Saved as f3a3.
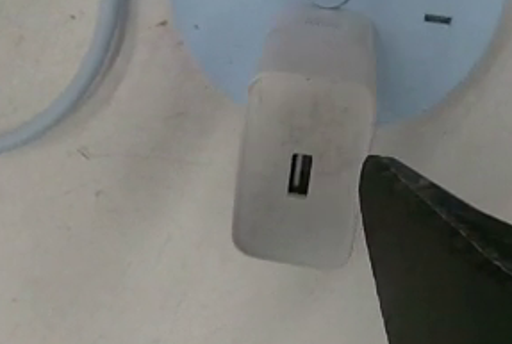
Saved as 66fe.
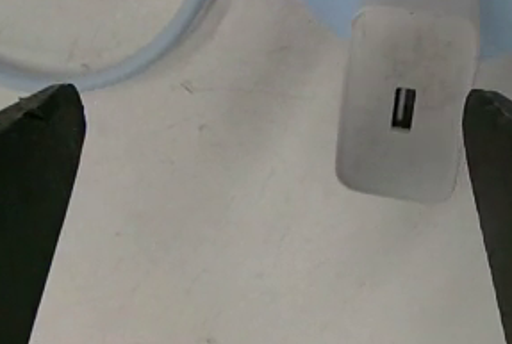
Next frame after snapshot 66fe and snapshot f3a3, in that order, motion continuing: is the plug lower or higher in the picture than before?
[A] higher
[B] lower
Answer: [B] lower
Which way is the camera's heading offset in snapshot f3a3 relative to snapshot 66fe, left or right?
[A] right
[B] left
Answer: [A] right
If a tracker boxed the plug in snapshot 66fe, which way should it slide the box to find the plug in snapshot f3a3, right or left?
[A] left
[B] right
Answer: [A] left
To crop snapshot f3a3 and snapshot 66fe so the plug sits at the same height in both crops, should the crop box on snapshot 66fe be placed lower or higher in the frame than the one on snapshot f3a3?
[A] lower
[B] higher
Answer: [B] higher
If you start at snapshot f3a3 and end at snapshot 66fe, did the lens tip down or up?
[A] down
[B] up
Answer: [A] down
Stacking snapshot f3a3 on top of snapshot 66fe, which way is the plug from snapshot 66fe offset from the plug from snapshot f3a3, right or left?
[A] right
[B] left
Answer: [A] right
